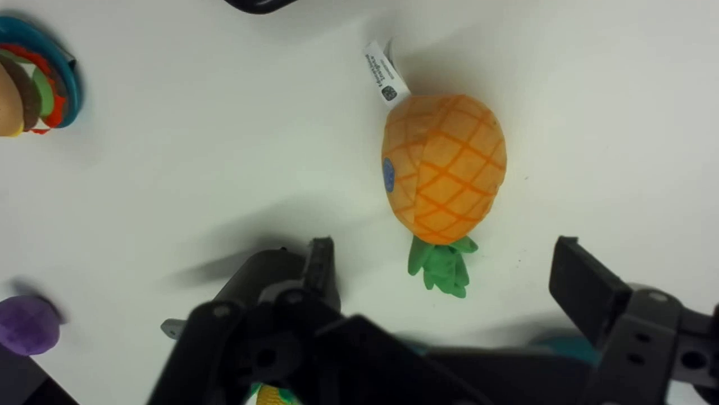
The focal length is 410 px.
### Estimate the camera's range to pixel [438, 86]. Use centimeters. No need to be exact. Answer in JSON.
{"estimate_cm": 29}

### Estimate the distance from the camera to the blue plate. Use centimeters. No need to be exact. Answer in JSON.
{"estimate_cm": 37}

### Distance between pixel [601, 206] and pixel [194, 281] please
Use centimeters. No need to be exact. Answer in JSON.
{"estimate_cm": 42}

### Say how far pixel [249, 140] is from the pineapple near [444, 171]. Use centimeters. No need to be exact. Answer in JSON.
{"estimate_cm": 19}

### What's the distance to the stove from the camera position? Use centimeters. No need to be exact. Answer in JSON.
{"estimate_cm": null}

### Pixel [664, 72] or the burger: which one is nearer the camera? Answer in JSON.
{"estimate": "pixel [664, 72]"}

### Depth reading at the white table near [168, 146]? Use centimeters. No need to be exact. Answer in JSON.
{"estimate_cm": 39}

